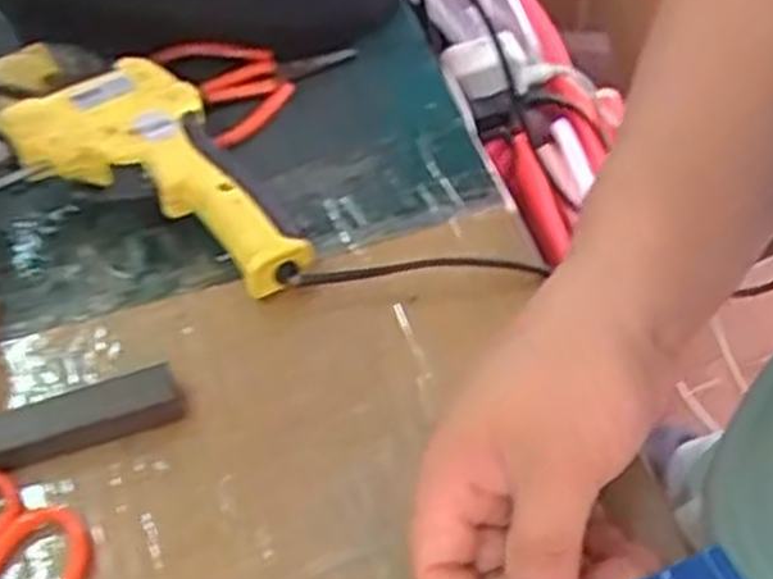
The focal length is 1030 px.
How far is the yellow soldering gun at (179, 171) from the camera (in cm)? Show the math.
Edges: (0, 71), (315, 252)
Actual size: about 17.5 cm
Apparent size = sqrt((315 - 0)^2 + (252 - 71)^2) = 363 px
Depth = focal length * actual size / apparent size = 1030 * 17.5 / 363 = 49.7 cm
